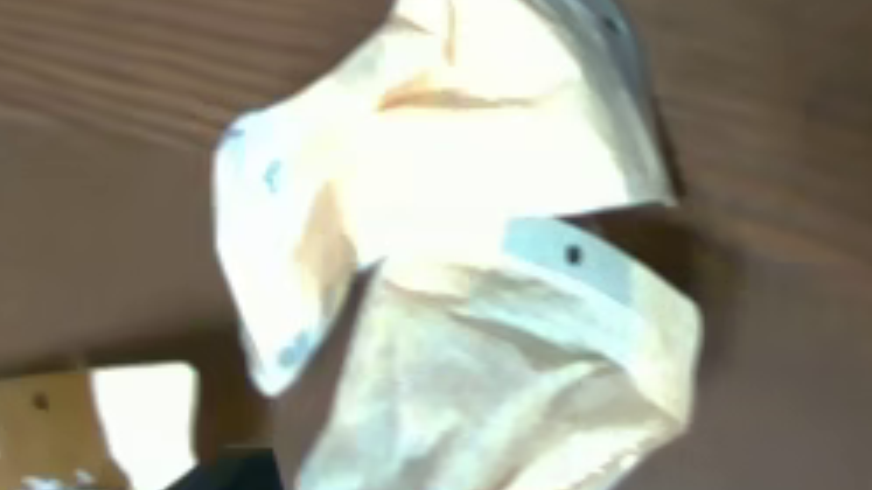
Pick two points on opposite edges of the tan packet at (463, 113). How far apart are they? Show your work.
Real size ≈ 17.8 cm
Edge pixels: (219, 233), (631, 32)
Size in pixels = √((631 − 219)² + (233 − 32)²) = 458 px
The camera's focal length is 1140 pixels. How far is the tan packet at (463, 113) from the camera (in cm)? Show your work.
Depth = focal length × real size ÷ size in pixels = 1140 × 17.8 ÷ 458 = 44.3 cm
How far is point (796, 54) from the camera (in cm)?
46.9
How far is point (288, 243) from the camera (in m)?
0.416
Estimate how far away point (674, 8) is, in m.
0.482
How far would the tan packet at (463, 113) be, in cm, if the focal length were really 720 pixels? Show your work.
Depth = focal length × real size ÷ size in pixels = 720 × 17.8 ÷ 458 = 28.0 cm
